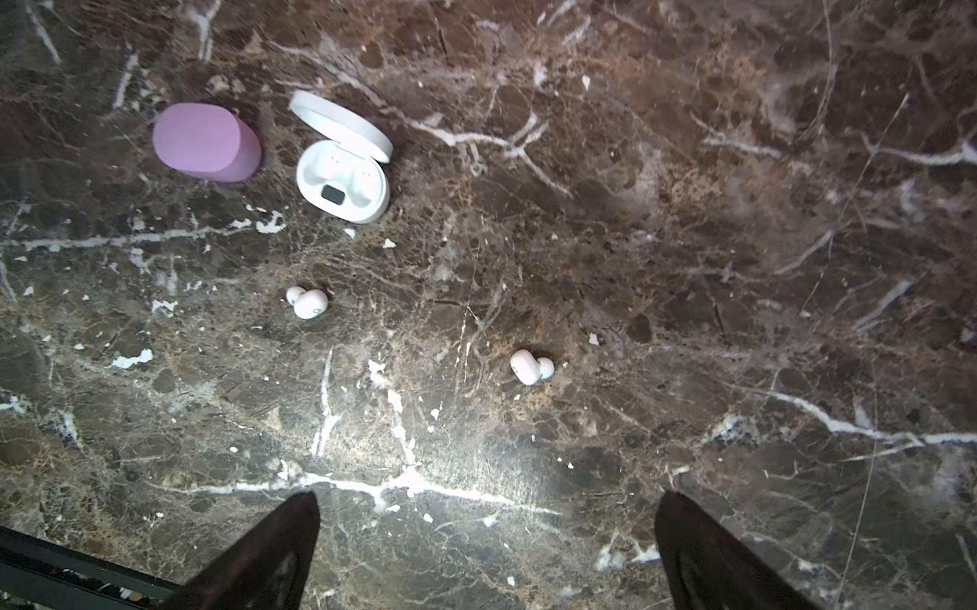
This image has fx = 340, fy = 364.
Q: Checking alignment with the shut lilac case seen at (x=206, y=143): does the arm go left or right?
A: Left.
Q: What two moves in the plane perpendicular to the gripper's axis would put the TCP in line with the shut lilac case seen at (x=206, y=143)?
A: Left: 17.2 centimetres, up: 8.2 centimetres.
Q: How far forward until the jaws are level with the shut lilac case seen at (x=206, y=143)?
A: 17.9 centimetres.
